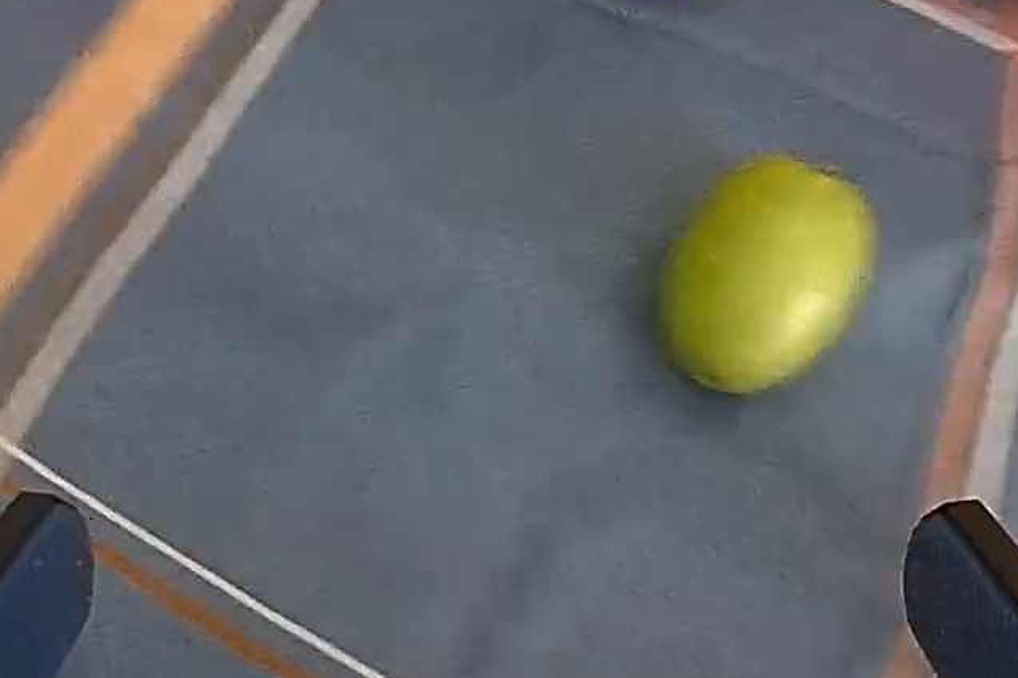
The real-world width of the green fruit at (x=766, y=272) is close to 39 mm.
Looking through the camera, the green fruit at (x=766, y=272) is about 181 mm away.
